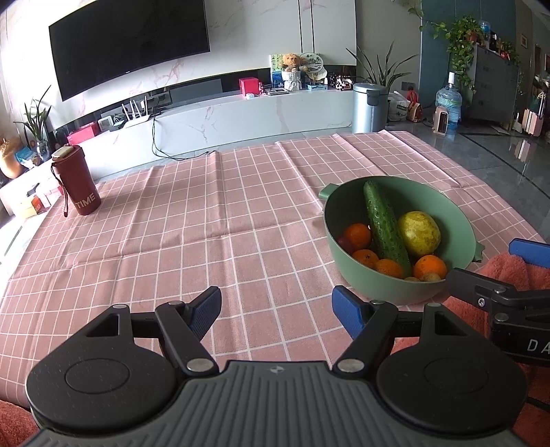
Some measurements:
**Question:** Seen from the camera, which is farther off, the spot at (359, 41) or the spot at (163, 231)?
**Answer:** the spot at (359, 41)

**Question:** Tell me: the spot at (240, 342) or the spot at (306, 80), which is nearer the camera?
**Answer:** the spot at (240, 342)

**Question:** Find which of the spot at (231, 195) and the spot at (348, 104) lies farther from the camera.
**Answer:** the spot at (348, 104)

**Question:** From where this photo was taken, how far away is the spot at (117, 90), in meters?
**Answer:** approx. 1.45m

